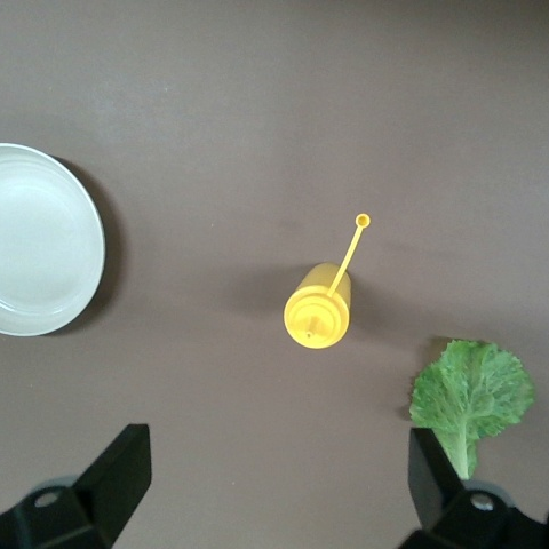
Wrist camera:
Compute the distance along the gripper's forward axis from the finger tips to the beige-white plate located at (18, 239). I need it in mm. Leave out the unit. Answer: 322
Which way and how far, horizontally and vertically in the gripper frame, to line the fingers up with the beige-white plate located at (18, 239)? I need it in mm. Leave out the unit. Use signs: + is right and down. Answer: (-304, -63)
